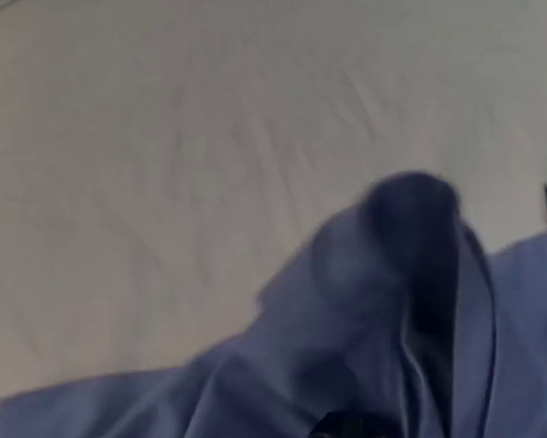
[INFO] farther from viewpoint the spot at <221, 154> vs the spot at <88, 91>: the spot at <88, 91>
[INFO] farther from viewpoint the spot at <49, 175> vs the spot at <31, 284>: the spot at <49, 175>
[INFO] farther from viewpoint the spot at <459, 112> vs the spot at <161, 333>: the spot at <459, 112>
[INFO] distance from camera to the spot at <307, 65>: 277 mm
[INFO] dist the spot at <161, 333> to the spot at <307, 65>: 216 mm
